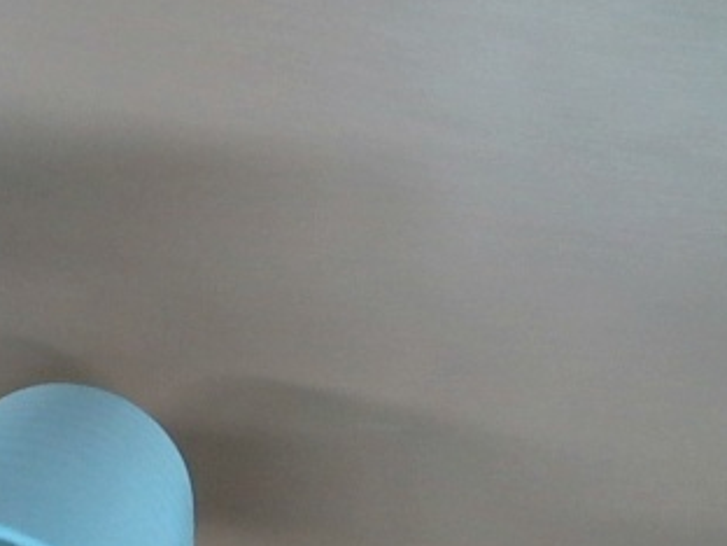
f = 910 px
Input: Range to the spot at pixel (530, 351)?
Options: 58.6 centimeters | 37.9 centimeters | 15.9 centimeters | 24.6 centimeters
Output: 24.6 centimeters
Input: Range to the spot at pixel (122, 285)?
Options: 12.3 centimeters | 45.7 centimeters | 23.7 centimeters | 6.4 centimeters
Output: 23.7 centimeters
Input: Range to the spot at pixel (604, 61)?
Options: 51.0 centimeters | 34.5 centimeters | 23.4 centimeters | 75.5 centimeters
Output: 23.4 centimeters
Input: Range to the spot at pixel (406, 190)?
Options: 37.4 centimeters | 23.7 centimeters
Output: 23.7 centimeters
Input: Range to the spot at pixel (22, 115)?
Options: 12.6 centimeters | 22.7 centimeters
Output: 22.7 centimeters
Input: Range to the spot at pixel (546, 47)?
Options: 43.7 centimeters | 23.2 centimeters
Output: 23.2 centimeters
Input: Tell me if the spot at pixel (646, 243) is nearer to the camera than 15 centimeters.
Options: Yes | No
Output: No
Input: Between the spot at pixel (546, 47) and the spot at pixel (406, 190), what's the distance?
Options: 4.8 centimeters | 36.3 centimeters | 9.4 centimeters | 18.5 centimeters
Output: 4.8 centimeters
